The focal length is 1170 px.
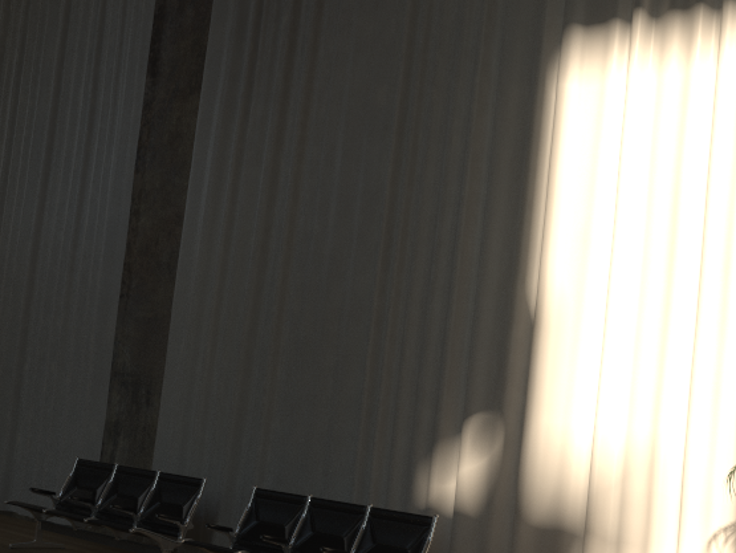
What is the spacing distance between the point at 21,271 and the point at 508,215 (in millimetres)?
6569

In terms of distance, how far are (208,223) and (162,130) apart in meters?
1.56

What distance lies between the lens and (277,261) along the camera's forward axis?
33.9ft

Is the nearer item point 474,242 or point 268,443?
point 474,242

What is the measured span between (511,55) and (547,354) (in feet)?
7.67

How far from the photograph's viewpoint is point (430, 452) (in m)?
8.82

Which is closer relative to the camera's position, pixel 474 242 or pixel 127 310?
pixel 474 242

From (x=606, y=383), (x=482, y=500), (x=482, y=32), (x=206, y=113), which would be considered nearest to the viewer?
(x=606, y=383)

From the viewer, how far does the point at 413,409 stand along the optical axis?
356 inches

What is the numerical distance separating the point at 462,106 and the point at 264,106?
2324 mm

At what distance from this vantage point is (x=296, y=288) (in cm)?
1010

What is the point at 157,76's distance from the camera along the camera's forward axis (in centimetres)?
1225

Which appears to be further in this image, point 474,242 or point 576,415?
point 474,242

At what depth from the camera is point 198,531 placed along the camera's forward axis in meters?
10.4

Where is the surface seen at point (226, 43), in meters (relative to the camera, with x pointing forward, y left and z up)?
(11.32, 1.36, 2.23)

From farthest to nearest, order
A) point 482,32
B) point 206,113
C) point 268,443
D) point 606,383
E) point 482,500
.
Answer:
point 206,113 > point 268,443 > point 482,32 > point 482,500 > point 606,383

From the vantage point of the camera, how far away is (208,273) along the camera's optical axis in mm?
10954

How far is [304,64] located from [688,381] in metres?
4.66

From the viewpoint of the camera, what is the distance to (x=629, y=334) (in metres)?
7.94

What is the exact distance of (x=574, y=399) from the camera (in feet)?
26.4

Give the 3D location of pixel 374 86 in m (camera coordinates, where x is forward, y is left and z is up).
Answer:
(9.88, -0.06, 1.58)

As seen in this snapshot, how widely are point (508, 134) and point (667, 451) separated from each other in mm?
2715

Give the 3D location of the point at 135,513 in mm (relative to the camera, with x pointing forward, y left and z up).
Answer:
(9669, 1947, -1992)
